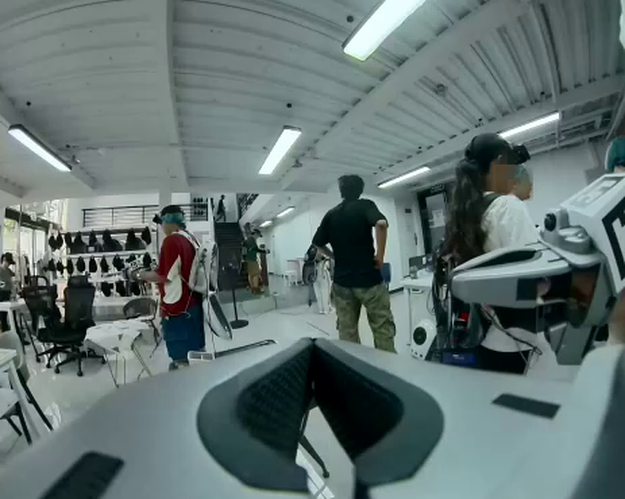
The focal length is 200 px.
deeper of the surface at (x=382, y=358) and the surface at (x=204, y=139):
the surface at (x=204, y=139)
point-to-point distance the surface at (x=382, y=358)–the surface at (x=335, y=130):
2.83 m
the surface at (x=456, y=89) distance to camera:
1.60 m
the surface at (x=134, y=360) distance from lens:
1.85 m
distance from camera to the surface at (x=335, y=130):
2.39 m
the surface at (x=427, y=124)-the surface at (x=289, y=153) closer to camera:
the surface at (x=427, y=124)
